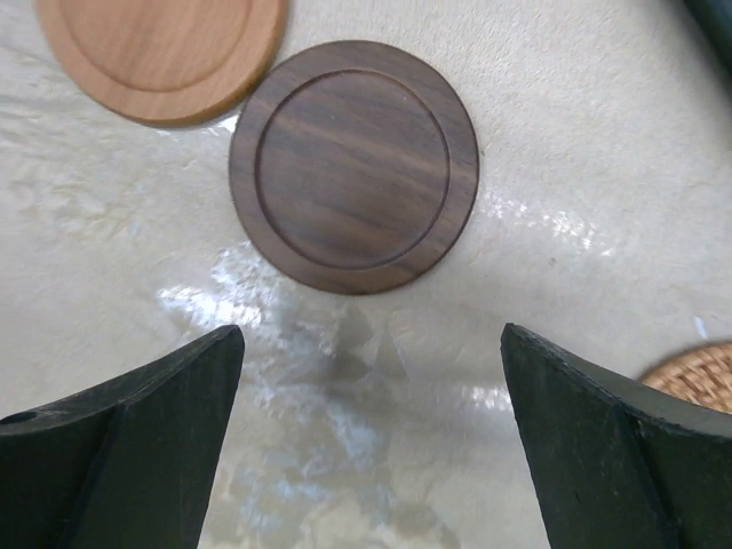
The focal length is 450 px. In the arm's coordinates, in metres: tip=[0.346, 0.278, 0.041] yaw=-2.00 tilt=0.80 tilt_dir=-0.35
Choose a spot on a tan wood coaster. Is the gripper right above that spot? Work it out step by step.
Tan wood coaster: at (164, 62)
Where the gripper would land: (376, 322)
Error right in the picture ≈ -0.074 m
Error up in the picture ≈ 0.095 m
Picture right, in the arm's axes = (cos(yaw), sin(yaw)) = (cos(-2.00), sin(-2.00)) = (-0.416, -0.909)
Picture up, in the arm's axes = (-sin(yaw), cos(yaw)) = (0.909, -0.416)
Move = error right · picture right + error up · picture up = -0.074 · (-0.416, -0.909) + 0.095 · (0.909, -0.416) = (0.117, 0.028) m
Goal = tip + move = (0.346, 0.278) + (0.117, 0.028) = (0.463, 0.306) m
Distance to move = √(0.117² + 0.028²) = 0.120 m
Lined up (within 0.02 m)? 0.120 ≥ 0.02, so no
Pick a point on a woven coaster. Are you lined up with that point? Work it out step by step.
Woven coaster: at (698, 378)
Where the gripper would land: (376, 322)
Error right in the picture ≈ 0.121 m
Error up in the picture ≈ -0.018 m
Picture right, in the arm's axes = (cos(yaw), sin(yaw)) = (cos(-2.00), sin(-2.00)) = (-0.416, -0.909)
Picture up, in the arm's axes = (-sin(yaw), cos(yaw)) = (0.909, -0.416)
Move = error right · picture right + error up · picture up = 0.121 · (-0.416, -0.909) + (-0.018) · (0.909, -0.416) = (-0.067, -0.103) m
Goal = tip + move = (0.346, 0.278) + (-0.067, -0.103) = (0.279, 0.175) m
Distance to move = √((-0.067)² + (-0.103)²) = 0.123 m
Lined up (within 0.02 m)? 0.123 ≥ 0.02, so no
